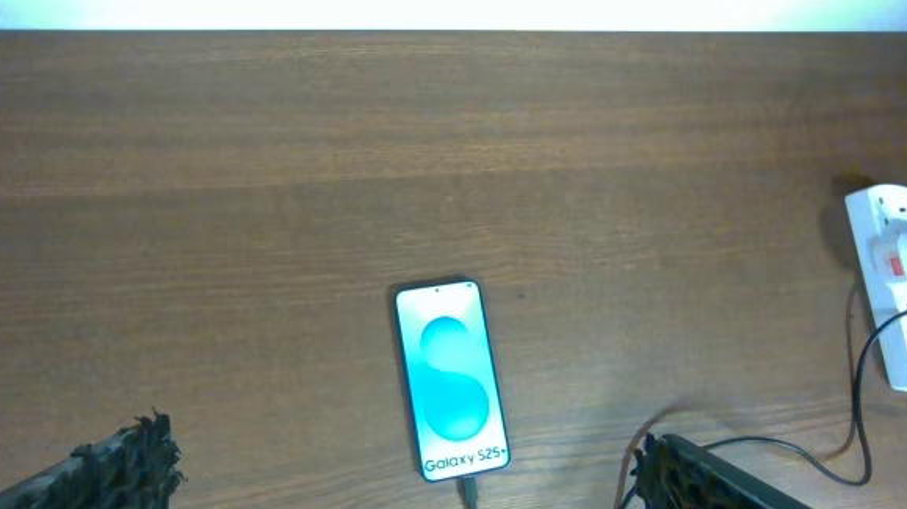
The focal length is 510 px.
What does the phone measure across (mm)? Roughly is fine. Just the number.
74

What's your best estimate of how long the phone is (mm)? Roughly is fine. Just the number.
159

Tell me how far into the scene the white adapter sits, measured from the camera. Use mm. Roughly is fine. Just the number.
512

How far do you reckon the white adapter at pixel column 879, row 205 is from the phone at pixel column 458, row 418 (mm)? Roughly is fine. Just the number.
486

